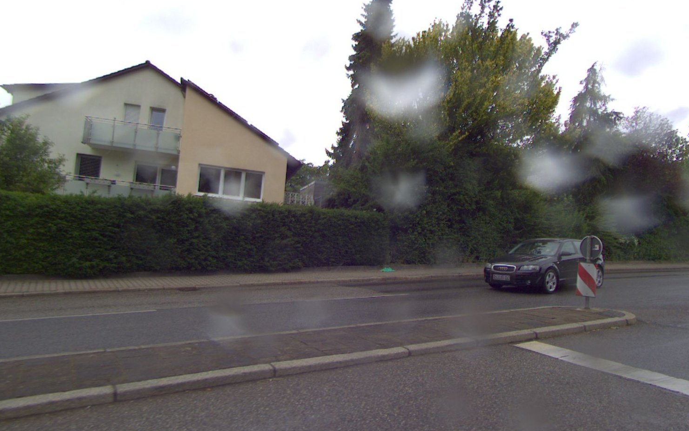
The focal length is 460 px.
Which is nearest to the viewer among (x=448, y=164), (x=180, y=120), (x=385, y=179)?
(x=385, y=179)

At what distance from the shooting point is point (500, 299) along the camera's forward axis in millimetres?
9139

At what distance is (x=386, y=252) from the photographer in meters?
18.0

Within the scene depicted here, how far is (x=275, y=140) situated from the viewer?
23237mm

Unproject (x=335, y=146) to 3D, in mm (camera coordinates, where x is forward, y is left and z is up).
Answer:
(26784, 568, 3873)

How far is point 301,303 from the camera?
15593 millimetres

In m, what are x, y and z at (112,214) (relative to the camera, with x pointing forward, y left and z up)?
(12.39, 6.42, 0.02)

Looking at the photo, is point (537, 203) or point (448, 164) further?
point (537, 203)

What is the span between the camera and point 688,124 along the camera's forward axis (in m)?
55.6

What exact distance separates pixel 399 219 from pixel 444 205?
2186 mm

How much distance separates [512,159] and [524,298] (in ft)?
42.5

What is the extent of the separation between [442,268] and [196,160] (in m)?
12.9

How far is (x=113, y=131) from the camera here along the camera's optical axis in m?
21.6

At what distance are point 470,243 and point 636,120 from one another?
670 inches

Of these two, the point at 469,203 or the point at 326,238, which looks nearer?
the point at 326,238

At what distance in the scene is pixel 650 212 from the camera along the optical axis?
2989 cm

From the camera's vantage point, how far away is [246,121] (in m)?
22.8

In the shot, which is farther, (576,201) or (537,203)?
(576,201)

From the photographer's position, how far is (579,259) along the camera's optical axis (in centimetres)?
868

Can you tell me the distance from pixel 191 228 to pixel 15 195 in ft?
14.8

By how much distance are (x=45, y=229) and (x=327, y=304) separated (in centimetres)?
885

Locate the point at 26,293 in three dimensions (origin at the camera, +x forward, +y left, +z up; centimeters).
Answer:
(960, 689, -162)

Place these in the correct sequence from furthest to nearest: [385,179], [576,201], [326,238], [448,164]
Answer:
[576,201] → [448,164] → [385,179] → [326,238]
